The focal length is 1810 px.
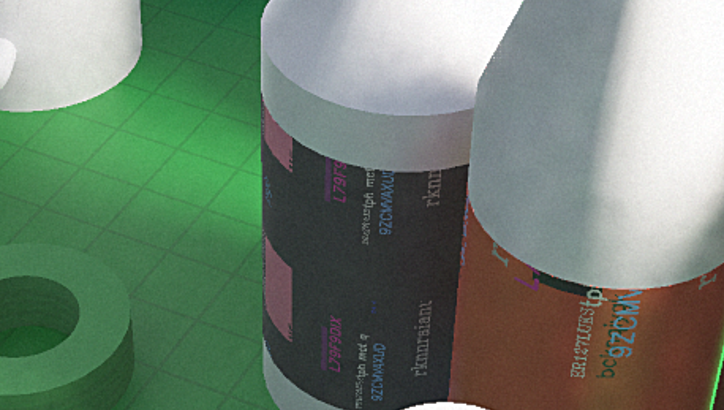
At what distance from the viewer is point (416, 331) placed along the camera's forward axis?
450mm

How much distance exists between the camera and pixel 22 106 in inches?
23.11

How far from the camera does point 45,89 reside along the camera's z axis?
584mm

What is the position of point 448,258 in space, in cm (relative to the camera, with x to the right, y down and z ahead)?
(2.1, 1.3, 43.7)

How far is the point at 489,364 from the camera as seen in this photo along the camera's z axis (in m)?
0.391

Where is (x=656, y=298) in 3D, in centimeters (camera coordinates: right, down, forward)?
(5.9, 1.9, 36.3)

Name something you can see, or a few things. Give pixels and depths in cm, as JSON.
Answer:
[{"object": "bottle", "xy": [373, 144], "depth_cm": 41.3}]

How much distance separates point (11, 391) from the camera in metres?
0.466

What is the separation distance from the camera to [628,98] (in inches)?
13.35

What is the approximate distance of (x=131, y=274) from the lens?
0.530 meters

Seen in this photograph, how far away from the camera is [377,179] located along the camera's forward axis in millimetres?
419
